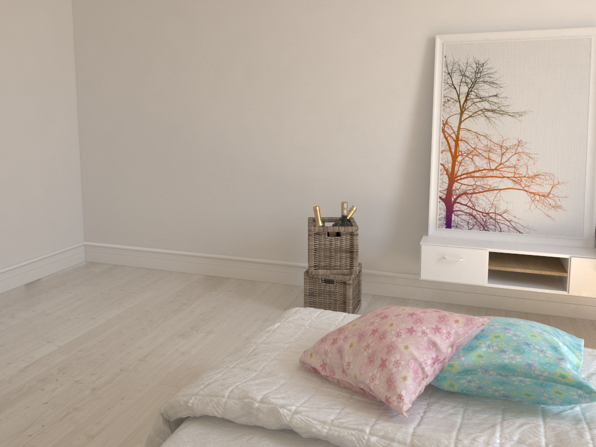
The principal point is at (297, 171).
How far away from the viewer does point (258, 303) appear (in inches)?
124

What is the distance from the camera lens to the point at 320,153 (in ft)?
10.9

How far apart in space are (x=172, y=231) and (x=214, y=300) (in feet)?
2.56

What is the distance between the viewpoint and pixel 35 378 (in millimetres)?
2272

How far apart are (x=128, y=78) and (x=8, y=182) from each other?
1069 millimetres

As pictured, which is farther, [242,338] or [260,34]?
[260,34]

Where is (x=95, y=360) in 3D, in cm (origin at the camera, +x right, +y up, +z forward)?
(-96, -89, 243)

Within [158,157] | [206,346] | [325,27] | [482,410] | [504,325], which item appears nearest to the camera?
[482,410]

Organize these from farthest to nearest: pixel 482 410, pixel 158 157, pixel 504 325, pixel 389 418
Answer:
pixel 158 157 → pixel 504 325 → pixel 482 410 → pixel 389 418

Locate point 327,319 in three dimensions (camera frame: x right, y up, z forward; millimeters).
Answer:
(96, -473, 1642)

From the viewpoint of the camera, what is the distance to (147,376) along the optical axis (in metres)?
2.29

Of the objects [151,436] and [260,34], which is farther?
[260,34]

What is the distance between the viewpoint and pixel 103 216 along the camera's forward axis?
3951 mm

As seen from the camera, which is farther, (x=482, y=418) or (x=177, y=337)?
(x=177, y=337)

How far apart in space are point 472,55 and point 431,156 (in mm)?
613

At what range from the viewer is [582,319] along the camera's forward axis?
2899 mm

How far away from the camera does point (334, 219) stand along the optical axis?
10.1 feet

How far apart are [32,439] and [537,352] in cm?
174

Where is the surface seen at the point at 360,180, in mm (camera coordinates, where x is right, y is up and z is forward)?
(396, -53, 3251)

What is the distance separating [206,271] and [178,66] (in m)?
1.47

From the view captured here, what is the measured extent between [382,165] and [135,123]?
183 centimetres

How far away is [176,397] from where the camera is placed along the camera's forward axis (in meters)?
1.19

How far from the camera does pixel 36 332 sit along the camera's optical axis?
108 inches
